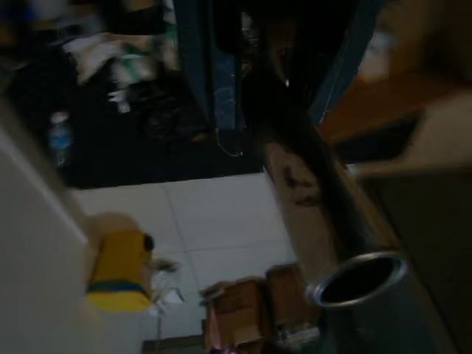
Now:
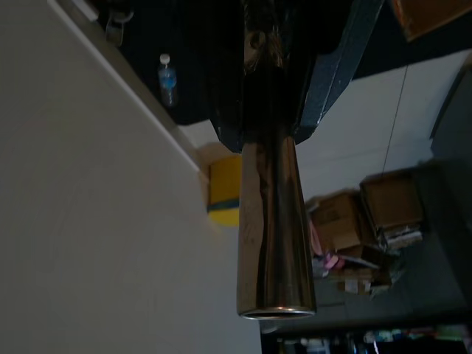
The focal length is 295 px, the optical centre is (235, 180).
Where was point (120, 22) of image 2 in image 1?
[9, 69]
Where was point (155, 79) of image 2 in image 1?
[44, 137]
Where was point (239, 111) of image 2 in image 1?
on the gripper
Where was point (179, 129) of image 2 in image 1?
[70, 193]
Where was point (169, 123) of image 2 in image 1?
[57, 185]
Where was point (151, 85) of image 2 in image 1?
[40, 141]
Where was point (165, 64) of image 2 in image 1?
[57, 123]
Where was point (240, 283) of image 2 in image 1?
on the gripper
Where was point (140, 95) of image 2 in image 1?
[22, 149]
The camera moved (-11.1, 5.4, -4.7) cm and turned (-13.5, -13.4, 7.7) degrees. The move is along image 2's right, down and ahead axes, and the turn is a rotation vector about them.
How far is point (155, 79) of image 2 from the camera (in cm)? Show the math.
Match in image 1: (44, 137)
Lens distortion: small
With the camera's turn undone = (44, 137) rotated by (13.5, 13.4, -7.7) degrees = (116, 92)
Parallax in x = 116 - 155 = -39 px
Pixels from centre = 116 - 235 = -119 px
Depth = (focal length * move right - pixels from centre * move ahead) / parallax = (295 * (-11.1) - (-119) * (-4.7)) / (-39) = (-3274.5 - 559.3) / (-39) = -3833.8 / (-39) = 98.3 cm
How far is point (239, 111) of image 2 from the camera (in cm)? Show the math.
Match in image 1: it moves with the camera, so can't triangulate
Depth by eye ~ 7.8 cm
